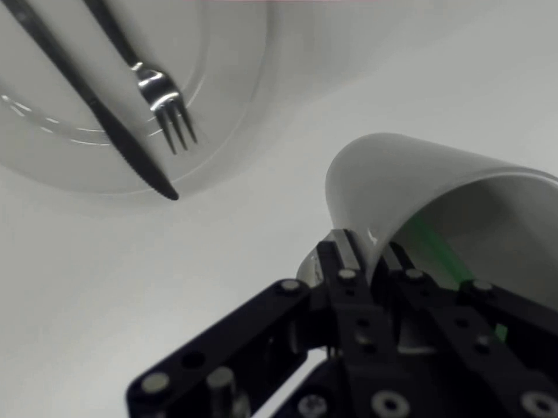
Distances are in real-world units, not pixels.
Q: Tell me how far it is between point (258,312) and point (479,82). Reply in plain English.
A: Estimated: 27.6cm.
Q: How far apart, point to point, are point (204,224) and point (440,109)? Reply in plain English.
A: I get 21.7cm.
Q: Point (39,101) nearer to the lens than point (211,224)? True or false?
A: True
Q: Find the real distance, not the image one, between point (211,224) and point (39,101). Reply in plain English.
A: My estimate is 16.2cm.
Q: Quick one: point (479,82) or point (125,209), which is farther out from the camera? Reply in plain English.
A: Point (125,209) is deeper.
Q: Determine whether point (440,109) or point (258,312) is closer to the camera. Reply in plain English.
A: The closer one is point (258,312).
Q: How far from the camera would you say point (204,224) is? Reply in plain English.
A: It's roughly 35.3cm from the lens.
